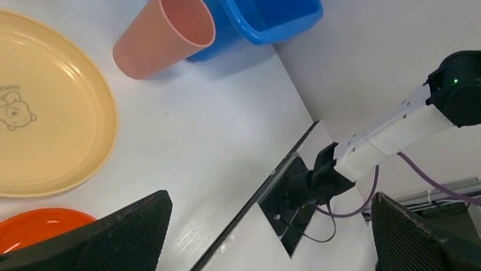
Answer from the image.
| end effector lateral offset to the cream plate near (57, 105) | 24.9 centimeters left |
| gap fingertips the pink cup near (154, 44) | 35.1 centimeters |
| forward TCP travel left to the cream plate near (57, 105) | 20.7 centimeters |
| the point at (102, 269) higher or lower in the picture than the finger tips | lower |
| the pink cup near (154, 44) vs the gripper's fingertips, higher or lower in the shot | higher |
